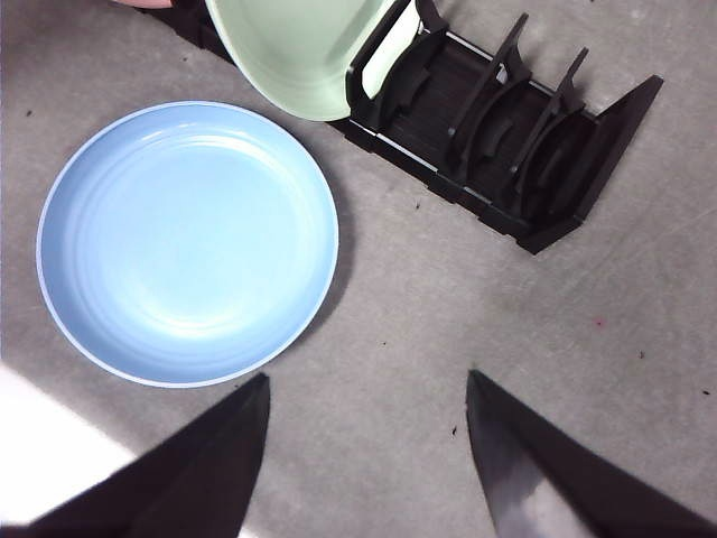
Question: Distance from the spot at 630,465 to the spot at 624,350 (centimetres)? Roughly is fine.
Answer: Around 8 cm

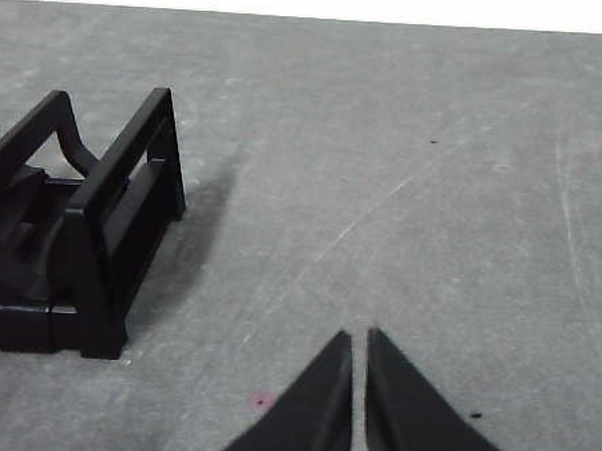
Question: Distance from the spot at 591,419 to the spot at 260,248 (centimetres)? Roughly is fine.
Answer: Around 19 cm

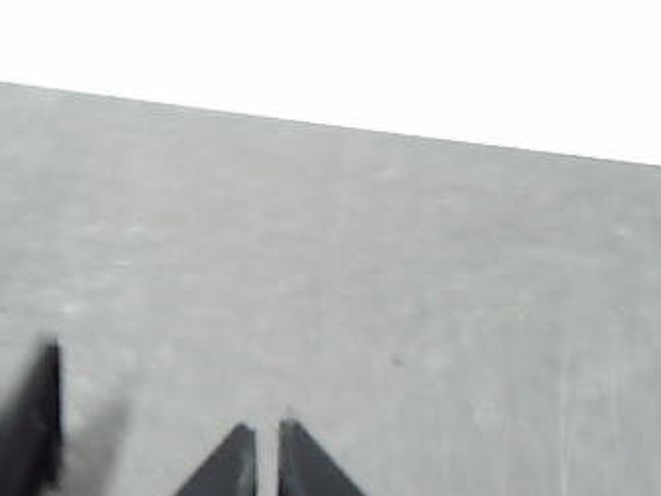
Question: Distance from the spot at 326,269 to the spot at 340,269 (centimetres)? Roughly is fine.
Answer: Around 1 cm

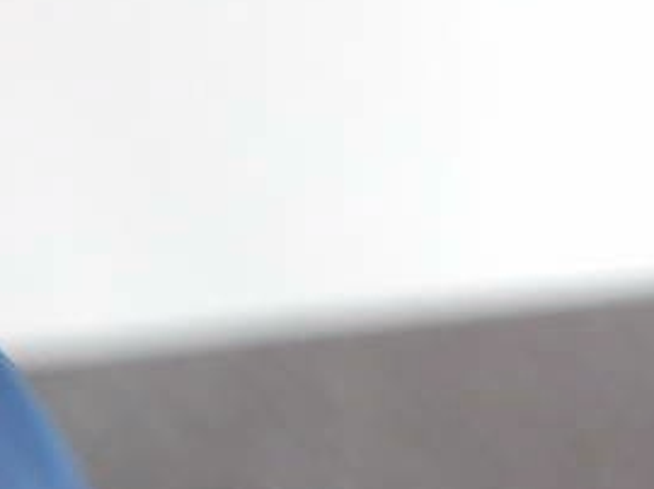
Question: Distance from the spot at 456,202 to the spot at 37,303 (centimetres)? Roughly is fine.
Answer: Around 30 cm

